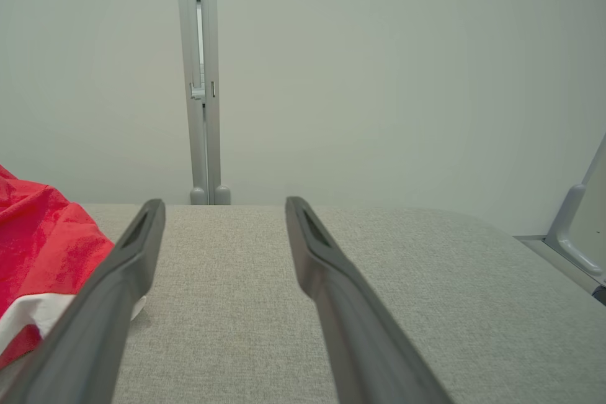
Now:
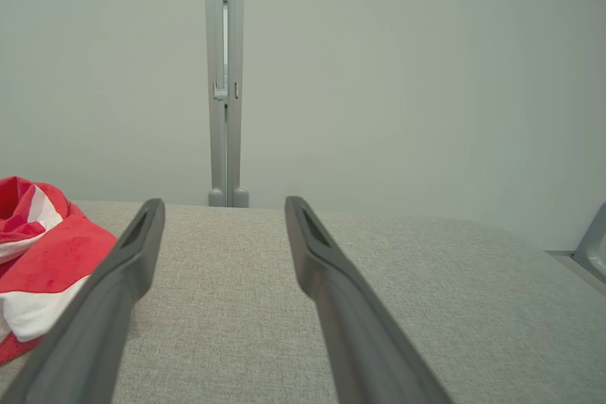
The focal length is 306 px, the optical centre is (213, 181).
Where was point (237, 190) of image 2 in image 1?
[219, 188]
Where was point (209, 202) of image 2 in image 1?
[191, 201]
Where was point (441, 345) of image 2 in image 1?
[407, 328]
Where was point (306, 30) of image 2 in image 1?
[280, 27]
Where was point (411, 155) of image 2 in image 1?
[386, 148]
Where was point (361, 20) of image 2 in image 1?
[332, 17]
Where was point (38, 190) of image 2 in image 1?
moved
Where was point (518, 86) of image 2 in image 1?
[485, 78]
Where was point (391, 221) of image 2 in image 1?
[364, 212]
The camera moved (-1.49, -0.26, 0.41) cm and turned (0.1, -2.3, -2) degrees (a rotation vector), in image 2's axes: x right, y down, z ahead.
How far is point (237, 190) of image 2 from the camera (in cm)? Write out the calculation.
Match in image 1: (219, 188)
Lens distortion: small
Without the rotation = (219, 188) rotated by (-0.1, 2.3, 2) degrees = (231, 189)
Parallax in x = 231 - 237 = -6 px, too small to triangulate
Estimated depth ≈ 69.1 cm
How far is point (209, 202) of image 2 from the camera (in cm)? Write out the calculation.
Match in image 1: (191, 201)
Lens distortion: small
Without the rotation = (191, 201) rotated by (-0.1, 2.3, 2) degrees = (203, 201)
Parallax in x = 203 - 209 = -6 px, too small to triangulate
Estimated depth ≈ 71.0 cm
